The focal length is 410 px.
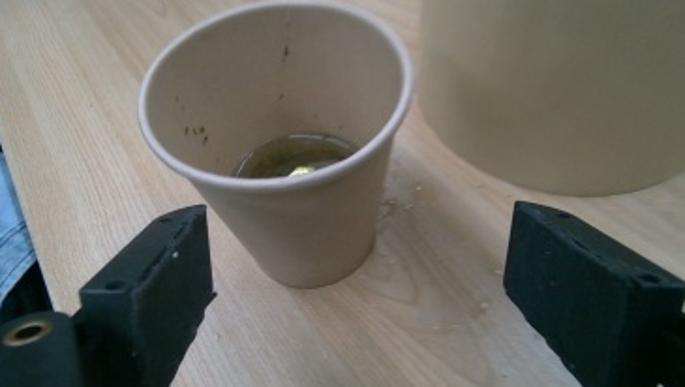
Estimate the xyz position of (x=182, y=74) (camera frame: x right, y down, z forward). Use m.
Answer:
(-0.050, -0.037, 0.125)

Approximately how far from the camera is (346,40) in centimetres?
13.0

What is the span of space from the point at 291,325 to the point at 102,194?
120 millimetres

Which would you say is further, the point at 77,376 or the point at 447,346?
the point at 447,346

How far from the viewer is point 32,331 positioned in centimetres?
5.8

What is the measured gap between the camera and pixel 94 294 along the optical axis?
59 mm

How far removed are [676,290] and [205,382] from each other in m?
0.139

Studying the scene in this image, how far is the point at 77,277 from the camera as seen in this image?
0.173m

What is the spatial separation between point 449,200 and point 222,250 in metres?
0.101

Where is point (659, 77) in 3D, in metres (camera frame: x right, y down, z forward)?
(0.096, -0.035, 0.128)

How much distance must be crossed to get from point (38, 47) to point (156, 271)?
30.0 centimetres

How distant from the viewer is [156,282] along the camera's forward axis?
0.067m

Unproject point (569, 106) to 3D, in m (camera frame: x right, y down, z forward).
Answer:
(0.077, -0.030, 0.142)

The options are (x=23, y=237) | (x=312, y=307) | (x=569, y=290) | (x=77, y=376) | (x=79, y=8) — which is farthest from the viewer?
(x=79, y=8)

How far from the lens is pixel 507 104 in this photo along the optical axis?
15.5 centimetres

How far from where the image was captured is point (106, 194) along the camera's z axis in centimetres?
19.7

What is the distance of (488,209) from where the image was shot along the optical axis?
17.7 cm

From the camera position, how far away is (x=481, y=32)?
0.145 meters

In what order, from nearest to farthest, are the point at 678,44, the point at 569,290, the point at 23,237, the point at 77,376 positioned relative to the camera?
the point at 77,376 → the point at 569,290 → the point at 678,44 → the point at 23,237

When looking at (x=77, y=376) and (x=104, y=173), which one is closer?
(x=77, y=376)

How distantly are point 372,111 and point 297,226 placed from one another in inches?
2.11

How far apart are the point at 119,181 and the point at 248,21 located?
121 mm

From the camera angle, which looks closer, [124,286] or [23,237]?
[124,286]
